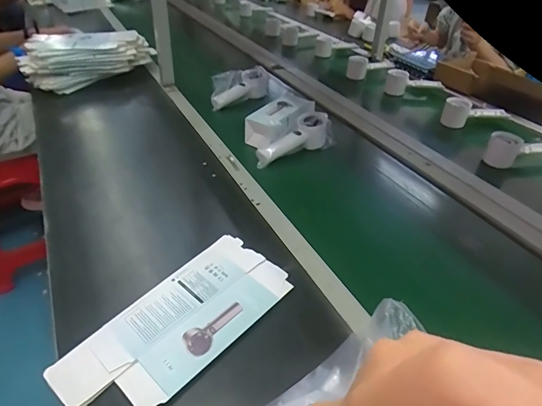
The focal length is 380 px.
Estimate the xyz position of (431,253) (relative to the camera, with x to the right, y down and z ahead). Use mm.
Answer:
(277, 87, 659)

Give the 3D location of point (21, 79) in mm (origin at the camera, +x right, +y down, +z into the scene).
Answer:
(-708, -350, 1081)

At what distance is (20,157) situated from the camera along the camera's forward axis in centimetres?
108.0

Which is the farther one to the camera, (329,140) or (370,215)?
(329,140)

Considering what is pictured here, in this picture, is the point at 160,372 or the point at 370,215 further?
the point at 370,215

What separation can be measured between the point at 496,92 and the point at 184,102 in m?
0.807

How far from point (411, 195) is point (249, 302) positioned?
1.227ft

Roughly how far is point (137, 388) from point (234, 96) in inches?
27.06

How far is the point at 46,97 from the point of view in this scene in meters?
0.912

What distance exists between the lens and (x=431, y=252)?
0.658 m

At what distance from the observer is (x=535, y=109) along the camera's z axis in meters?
1.002

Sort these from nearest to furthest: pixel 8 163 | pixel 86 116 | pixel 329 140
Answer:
pixel 329 140 < pixel 86 116 < pixel 8 163

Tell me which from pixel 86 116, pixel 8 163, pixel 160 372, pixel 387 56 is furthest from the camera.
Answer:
pixel 387 56

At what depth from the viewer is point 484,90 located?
101.3 centimetres

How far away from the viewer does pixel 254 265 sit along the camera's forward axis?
0.507 meters

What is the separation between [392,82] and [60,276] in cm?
88.3

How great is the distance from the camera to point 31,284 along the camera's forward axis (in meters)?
1.277

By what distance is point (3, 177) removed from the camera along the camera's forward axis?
1.095m

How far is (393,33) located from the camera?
4.723 feet

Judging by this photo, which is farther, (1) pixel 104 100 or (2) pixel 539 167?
(1) pixel 104 100

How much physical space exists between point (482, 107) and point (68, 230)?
2.911 ft

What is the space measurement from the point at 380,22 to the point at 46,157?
1001 mm

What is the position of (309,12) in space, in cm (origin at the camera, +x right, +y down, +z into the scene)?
(17.1, -83.3, 167.5)
